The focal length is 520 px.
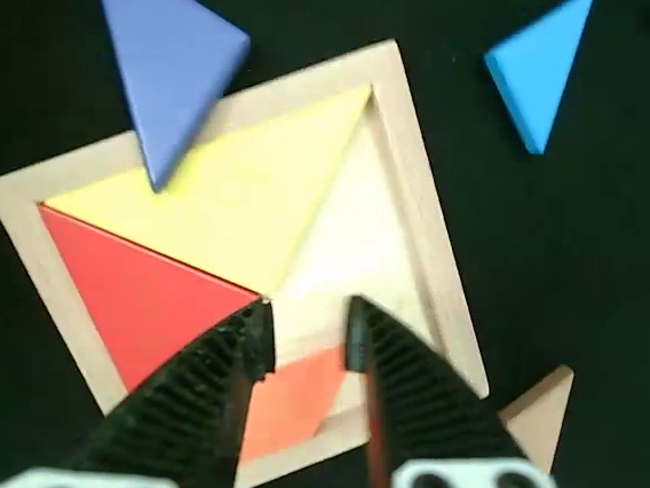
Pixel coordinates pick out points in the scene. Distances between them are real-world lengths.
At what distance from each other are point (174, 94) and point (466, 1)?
0.304 feet

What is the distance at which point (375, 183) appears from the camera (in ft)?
0.56

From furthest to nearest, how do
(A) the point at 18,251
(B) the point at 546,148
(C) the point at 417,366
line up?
1. (B) the point at 546,148
2. (A) the point at 18,251
3. (C) the point at 417,366

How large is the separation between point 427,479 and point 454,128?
12.0 centimetres

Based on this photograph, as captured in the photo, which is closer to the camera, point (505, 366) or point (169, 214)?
point (169, 214)

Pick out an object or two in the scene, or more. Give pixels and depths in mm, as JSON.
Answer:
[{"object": "square wooden tray", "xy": [415, 198], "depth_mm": 172}, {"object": "light blue triangle", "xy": [537, 65], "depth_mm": 165}, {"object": "red triangle", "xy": [129, 296], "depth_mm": 162}, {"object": "yellow triangle", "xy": [227, 203], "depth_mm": 163}, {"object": "tan triangle", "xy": [541, 409], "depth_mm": 193}, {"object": "purple triangle", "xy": [169, 61], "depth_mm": 147}]

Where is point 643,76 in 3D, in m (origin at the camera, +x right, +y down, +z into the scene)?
(0.107, -0.056, 0.176)

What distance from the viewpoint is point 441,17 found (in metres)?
0.16

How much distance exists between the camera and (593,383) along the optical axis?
0.669 feet

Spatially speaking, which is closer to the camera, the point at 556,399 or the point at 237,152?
the point at 237,152

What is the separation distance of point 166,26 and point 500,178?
0.377 ft

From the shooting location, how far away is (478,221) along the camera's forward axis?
180mm

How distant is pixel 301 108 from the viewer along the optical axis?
160 millimetres

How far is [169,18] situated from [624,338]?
0.636 feet

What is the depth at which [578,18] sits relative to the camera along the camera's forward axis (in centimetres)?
16.4

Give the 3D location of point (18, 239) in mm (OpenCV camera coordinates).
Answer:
(-90, -1, 153)

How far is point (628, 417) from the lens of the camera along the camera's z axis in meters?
0.21

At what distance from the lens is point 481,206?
17.9 cm
